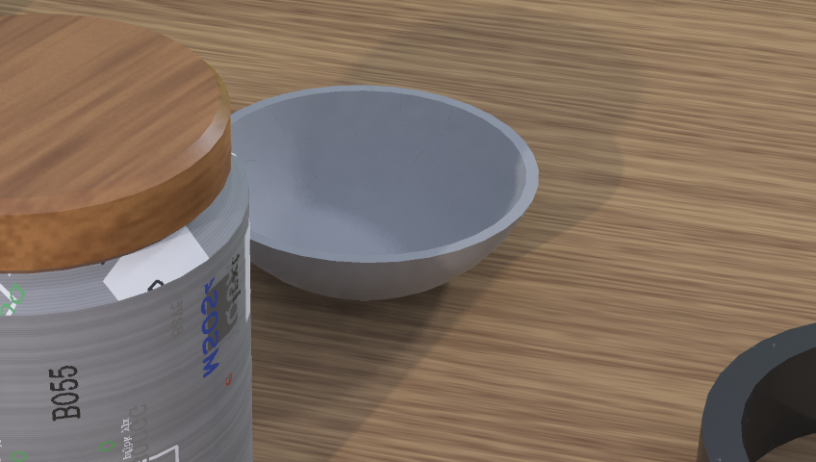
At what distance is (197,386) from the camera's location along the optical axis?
0.375m

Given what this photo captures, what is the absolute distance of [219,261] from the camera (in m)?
0.368

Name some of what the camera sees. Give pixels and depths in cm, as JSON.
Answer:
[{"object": "bowl", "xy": [377, 188], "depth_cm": 52.3}]

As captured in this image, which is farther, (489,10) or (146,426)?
(489,10)

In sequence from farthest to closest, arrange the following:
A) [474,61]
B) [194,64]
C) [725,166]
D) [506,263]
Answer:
[474,61] → [725,166] → [506,263] → [194,64]

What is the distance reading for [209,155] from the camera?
1.184 feet

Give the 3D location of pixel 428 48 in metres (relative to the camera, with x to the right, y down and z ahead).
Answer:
(0.006, -0.053, 0.601)

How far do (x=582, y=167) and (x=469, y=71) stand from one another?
60mm

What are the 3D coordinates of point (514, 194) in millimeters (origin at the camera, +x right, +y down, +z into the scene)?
(26, -9, 495)

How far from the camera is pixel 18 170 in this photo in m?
0.349

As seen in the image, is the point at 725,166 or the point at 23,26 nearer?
the point at 23,26

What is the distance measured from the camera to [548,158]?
0.549 metres

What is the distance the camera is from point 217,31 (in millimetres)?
606

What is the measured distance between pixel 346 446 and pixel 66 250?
0.113 m

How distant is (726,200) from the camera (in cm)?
53.3

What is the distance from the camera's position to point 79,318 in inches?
13.81

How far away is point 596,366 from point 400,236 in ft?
0.213

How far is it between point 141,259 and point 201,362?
0.088 feet
